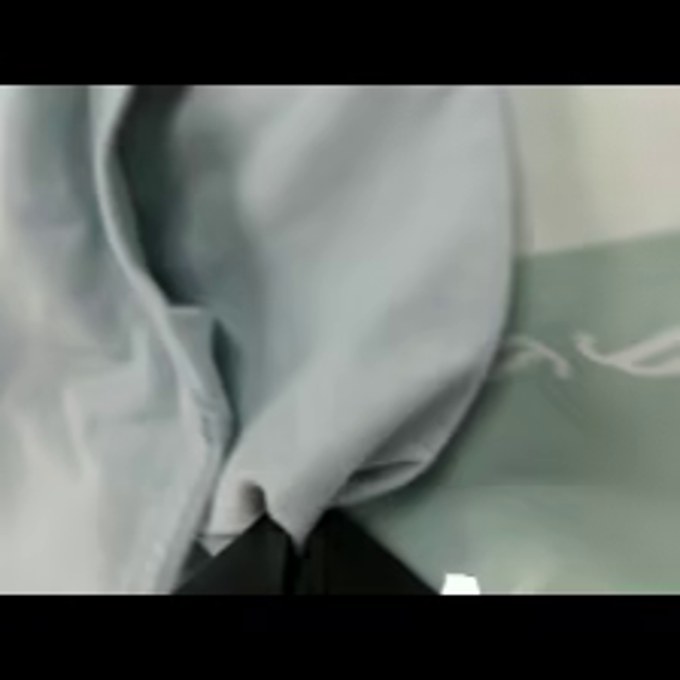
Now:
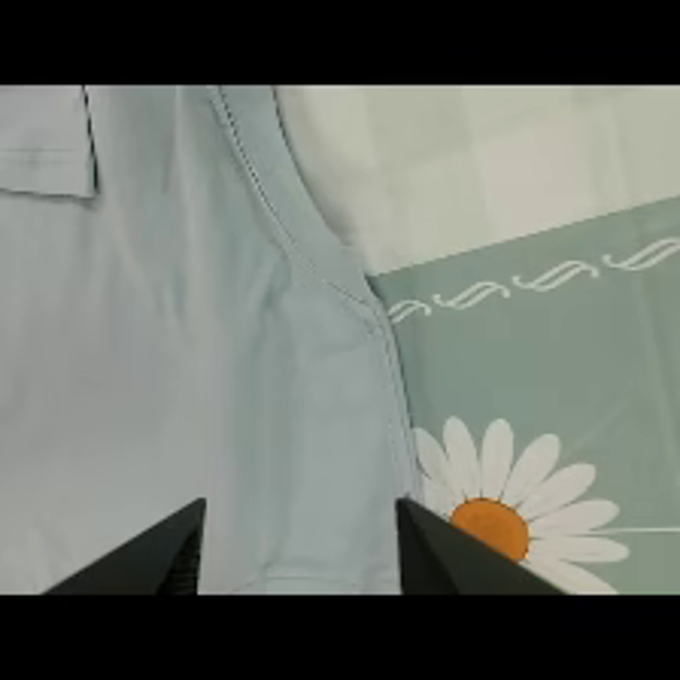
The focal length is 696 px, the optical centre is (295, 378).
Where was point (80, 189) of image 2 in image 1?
out of view
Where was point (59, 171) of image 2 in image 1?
out of view
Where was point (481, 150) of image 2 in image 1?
out of view
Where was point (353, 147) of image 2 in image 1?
out of view
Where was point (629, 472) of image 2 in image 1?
out of view
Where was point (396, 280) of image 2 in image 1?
out of view
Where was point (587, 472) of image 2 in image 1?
out of view
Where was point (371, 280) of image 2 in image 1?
out of view
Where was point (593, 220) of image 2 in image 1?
out of view
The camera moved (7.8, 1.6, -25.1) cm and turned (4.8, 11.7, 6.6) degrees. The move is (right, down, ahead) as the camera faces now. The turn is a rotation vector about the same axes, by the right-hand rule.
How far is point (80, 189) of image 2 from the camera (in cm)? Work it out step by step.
Same point in image 1: out of view, so can't triangulate
Estimated depth ≈ 39.0 cm
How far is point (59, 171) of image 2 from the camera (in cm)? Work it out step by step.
Same point in image 1: out of view, so can't triangulate
Estimated depth ≈ 39.3 cm
